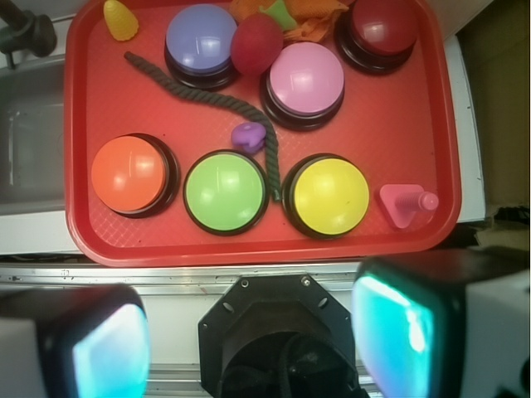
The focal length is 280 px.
the red fruit toy at (256, 43) aperture needed (meters)	0.042
camera depth of the red fruit toy at (256, 43) (meters)	0.226
